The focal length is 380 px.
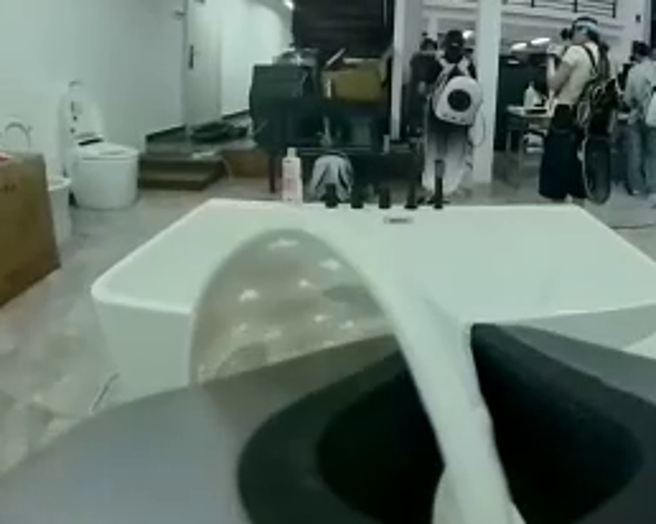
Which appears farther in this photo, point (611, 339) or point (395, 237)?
point (395, 237)

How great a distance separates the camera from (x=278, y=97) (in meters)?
3.722

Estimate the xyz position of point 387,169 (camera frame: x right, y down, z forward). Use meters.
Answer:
(0.570, -0.915, 3.778)

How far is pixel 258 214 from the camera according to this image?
146.0 cm

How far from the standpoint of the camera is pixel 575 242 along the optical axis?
1074mm

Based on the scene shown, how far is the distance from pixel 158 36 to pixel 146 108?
883 millimetres

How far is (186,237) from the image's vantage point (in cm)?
129.1

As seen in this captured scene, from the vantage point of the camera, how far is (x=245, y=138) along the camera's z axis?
15.753ft

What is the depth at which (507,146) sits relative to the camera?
3.865m

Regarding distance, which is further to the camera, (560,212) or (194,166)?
(194,166)

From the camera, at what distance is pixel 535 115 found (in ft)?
10.769

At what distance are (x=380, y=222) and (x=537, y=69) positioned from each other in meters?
3.493

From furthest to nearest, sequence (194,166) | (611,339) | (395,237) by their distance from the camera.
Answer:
(194,166)
(395,237)
(611,339)

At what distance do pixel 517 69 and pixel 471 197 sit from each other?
5.355 feet

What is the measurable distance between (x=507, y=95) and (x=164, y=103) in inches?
167.71

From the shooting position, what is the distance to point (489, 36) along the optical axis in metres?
3.203

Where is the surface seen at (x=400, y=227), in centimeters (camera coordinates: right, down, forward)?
(24.3, -11.3, 132.4)

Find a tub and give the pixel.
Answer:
(400, 270)
